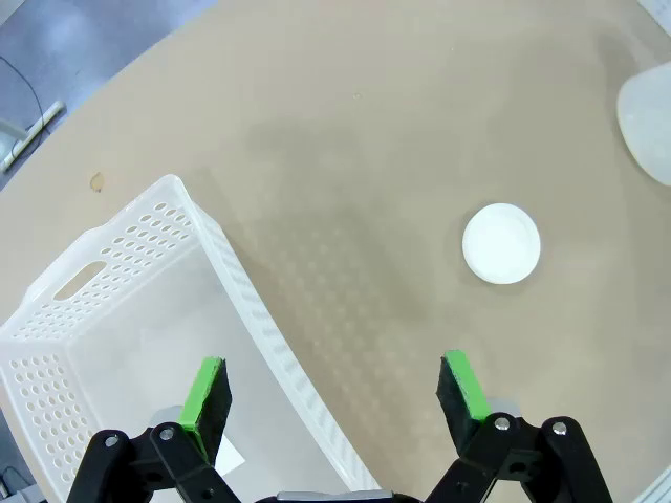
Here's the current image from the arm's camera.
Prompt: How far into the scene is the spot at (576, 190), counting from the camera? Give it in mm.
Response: 240

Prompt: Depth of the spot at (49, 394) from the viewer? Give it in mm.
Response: 222

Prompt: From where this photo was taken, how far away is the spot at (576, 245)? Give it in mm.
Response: 235

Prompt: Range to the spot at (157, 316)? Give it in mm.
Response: 257

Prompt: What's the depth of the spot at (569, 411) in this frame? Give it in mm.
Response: 220

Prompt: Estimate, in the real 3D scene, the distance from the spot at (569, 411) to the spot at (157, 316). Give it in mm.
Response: 308

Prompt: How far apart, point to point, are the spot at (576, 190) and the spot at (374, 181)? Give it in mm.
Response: 153

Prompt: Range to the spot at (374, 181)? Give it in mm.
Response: 255

